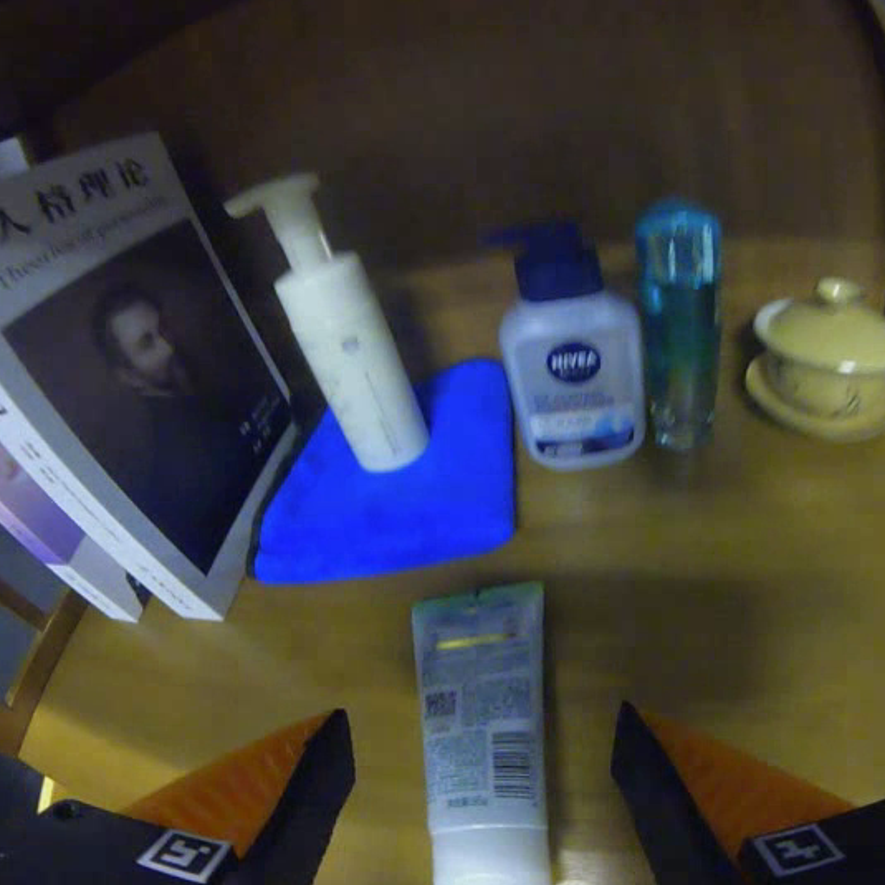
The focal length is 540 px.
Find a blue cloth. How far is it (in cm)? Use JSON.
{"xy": [354, 523], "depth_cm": 24.9}
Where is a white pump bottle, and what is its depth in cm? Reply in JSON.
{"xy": [325, 295], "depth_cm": 21.4}
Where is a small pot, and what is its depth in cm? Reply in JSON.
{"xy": [841, 349], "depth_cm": 20.9}
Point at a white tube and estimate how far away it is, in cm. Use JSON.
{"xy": [472, 631], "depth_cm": 19.7}
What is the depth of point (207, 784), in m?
0.093
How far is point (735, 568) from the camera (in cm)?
21.2
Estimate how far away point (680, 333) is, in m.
0.216
